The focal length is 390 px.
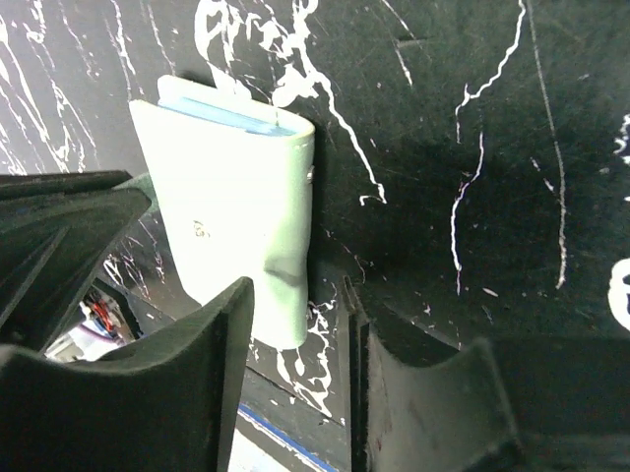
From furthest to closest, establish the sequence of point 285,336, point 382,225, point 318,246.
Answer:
point 285,336 → point 318,246 → point 382,225

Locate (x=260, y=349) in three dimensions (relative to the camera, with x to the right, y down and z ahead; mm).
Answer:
(-34, 68, 240)

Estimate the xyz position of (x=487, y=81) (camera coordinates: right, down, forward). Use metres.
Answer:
(0.040, -0.037, 0.090)

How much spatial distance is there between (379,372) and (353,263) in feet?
0.25

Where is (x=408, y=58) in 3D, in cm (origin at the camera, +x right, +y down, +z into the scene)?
(2.4, -4.6, 9.8)

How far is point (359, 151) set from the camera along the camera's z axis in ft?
0.40

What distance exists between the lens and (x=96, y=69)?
0.19 meters

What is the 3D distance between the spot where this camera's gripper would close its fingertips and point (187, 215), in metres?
0.06

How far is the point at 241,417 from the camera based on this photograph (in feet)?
1.08

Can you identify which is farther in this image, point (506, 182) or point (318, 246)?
point (318, 246)

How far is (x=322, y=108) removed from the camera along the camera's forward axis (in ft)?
0.40

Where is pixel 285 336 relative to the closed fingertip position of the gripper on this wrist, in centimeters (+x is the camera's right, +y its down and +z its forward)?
(-0.6, 2.9, 3.3)

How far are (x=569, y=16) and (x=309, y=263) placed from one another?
0.12 m

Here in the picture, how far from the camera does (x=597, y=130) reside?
0.271 feet

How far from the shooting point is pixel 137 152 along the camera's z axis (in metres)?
0.21

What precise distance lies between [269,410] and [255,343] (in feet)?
0.27

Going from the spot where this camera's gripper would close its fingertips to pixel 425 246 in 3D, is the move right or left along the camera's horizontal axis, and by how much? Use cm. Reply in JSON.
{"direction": "right", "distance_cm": 4.4}

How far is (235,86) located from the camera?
0.14 metres

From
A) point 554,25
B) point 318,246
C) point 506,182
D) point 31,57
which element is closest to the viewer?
point 554,25

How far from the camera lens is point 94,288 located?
39.4 cm

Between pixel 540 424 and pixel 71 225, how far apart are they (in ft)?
0.53

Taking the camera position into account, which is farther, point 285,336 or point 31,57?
point 31,57

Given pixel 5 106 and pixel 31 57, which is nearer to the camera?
pixel 31 57

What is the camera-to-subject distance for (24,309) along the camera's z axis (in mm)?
147

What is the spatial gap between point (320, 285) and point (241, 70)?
0.299 ft

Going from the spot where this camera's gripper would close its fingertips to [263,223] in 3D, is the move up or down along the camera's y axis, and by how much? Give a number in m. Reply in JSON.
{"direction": "up", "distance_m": 0.023}

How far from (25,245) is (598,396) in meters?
0.16
